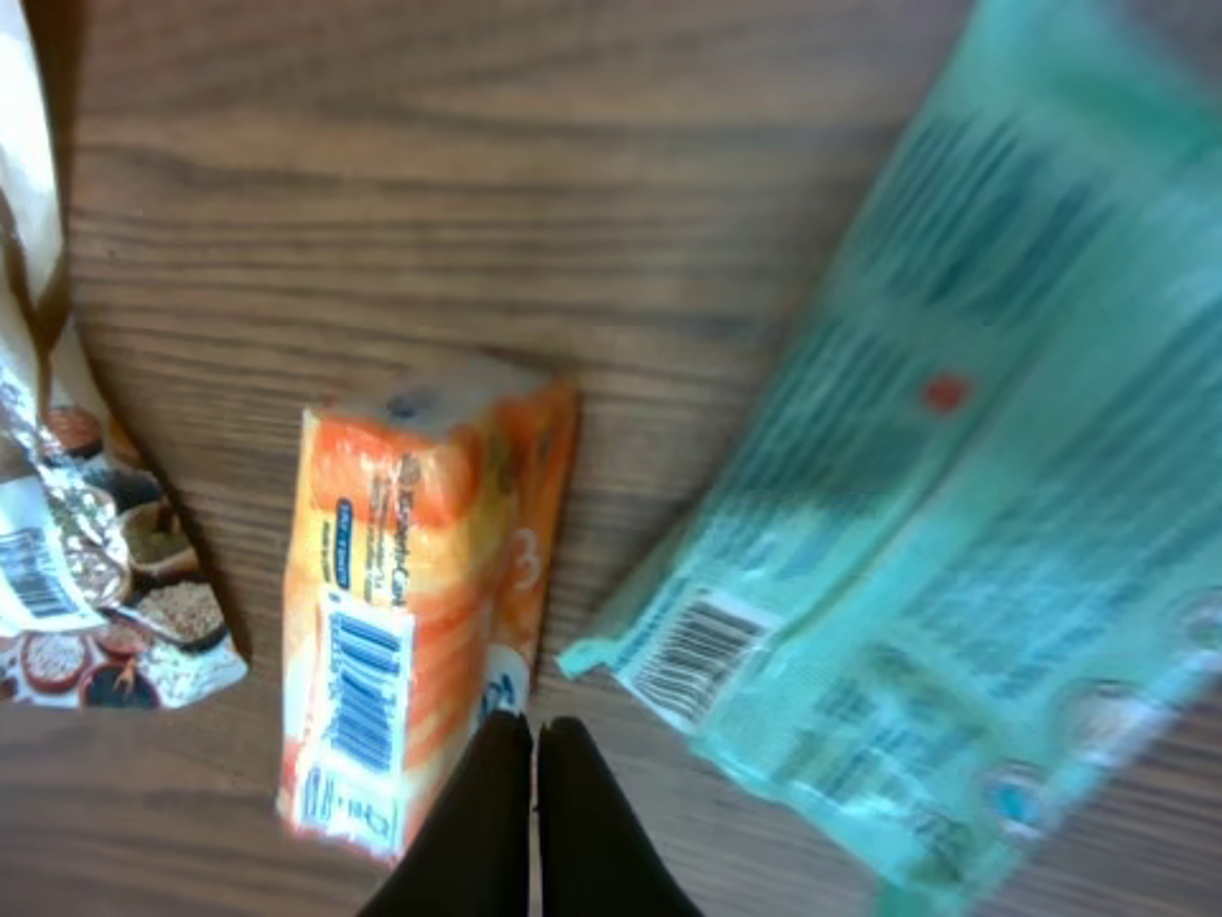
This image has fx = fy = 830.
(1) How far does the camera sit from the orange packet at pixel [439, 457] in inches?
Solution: The image puts the orange packet at pixel [439, 457] at a depth of 4.4 inches.
